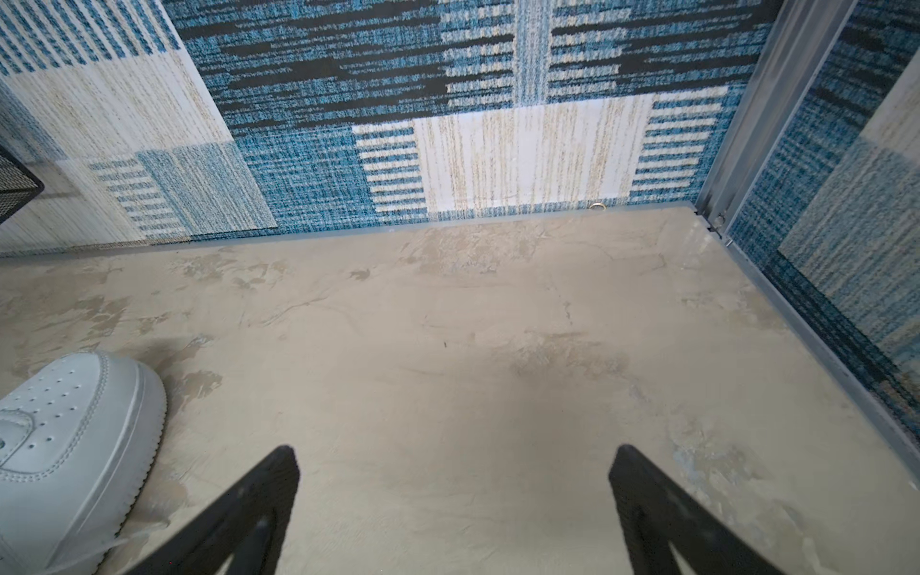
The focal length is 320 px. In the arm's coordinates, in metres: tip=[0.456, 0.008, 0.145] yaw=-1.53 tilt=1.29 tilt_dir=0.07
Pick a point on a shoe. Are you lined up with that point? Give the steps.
Shoe: pixel (81, 420)
Where the gripper would land, going straight down: (478, 558)
Error right in the picture ≈ -0.253 m
Error up in the picture ≈ 0.066 m
Picture right, in the arm's axes = (cos(yaw), sin(yaw)) = (cos(-1.53), sin(-1.53)) = (0.041, -0.999)
Picture up, in the arm's axes = (-sin(yaw), cos(yaw)) = (0.999, 0.041)
Move = error right · picture right + error up · picture up = -0.253 · (0.041, -0.999) + 0.066 · (0.999, 0.041) = (0.056, 0.255) m
Goal = tip + move = (0.456, 0.008) + (0.056, 0.255) = (0.512, 0.263) m
Length of the move = √(0.056² + 0.255²) = 0.261 m
Lined up (within 0.02 m)? 0.261 ≥ 0.02, so no
